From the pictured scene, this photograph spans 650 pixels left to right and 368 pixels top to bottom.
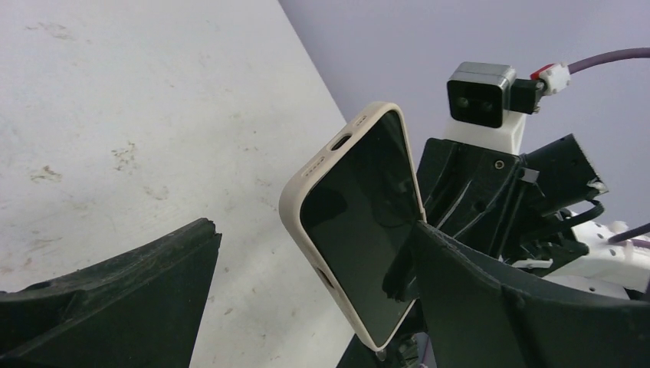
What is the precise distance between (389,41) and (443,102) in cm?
17.8

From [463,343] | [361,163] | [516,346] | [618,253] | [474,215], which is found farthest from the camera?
[618,253]

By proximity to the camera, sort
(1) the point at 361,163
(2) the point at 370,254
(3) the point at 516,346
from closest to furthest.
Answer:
(3) the point at 516,346 → (1) the point at 361,163 → (2) the point at 370,254

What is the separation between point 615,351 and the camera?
0.05 meters

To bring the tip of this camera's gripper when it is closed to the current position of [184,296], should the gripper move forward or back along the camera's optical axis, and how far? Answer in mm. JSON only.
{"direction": "back", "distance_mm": 35}

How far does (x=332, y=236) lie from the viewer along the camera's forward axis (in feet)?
0.46

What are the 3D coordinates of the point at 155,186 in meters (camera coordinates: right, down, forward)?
(-0.176, -0.002, 0.346)

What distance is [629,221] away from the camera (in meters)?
0.64

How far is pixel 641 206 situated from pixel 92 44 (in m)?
0.92

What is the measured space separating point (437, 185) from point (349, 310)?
11.9 centimetres

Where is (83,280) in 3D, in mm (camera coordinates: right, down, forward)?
(-57, 22, 78)

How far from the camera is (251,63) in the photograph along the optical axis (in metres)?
0.57

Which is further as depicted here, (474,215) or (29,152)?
(29,152)

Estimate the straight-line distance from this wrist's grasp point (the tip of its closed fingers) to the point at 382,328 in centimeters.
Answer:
9.3

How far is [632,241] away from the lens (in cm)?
36.6

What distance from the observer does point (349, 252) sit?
6.00 inches

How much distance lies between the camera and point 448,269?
0.332 feet

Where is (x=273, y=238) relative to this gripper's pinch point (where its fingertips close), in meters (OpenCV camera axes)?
(-0.062, 0.051, 0.297)

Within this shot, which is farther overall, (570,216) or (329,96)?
(329,96)

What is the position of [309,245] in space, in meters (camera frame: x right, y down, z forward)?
(-0.006, 0.023, 0.133)

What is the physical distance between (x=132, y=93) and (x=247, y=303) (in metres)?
0.27

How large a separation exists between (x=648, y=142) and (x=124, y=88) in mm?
846

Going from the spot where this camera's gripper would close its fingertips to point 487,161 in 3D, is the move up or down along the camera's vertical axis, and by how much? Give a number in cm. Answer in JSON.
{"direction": "up", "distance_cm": 3.6}

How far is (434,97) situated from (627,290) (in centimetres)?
47.1

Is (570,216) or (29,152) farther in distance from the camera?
(570,216)

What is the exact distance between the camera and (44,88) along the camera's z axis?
30.0cm

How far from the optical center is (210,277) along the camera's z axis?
0.463 ft
